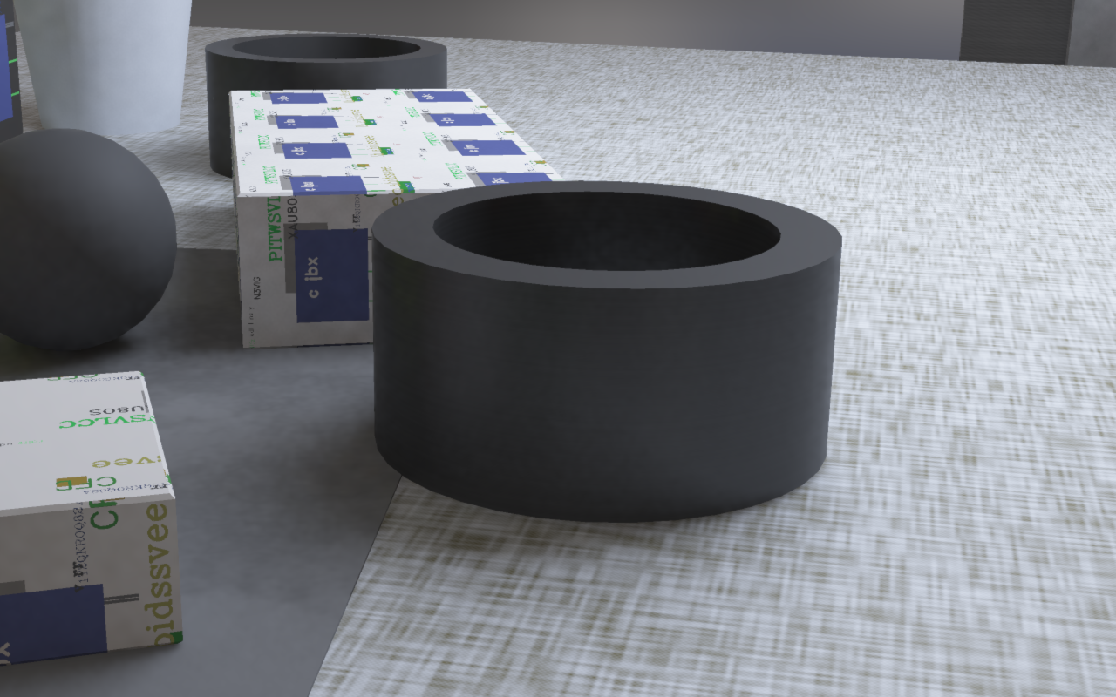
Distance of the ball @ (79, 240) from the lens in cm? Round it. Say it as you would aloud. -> thirty-nine centimetres
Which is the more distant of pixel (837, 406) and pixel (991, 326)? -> pixel (991, 326)
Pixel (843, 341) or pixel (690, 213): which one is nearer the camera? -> pixel (690, 213)
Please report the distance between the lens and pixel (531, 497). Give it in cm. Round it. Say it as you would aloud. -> thirty-two centimetres
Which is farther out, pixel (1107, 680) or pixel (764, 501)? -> pixel (764, 501)
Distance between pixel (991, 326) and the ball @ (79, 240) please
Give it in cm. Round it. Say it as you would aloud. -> twenty-five centimetres
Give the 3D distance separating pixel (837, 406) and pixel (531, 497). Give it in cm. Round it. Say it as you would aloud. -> ten centimetres
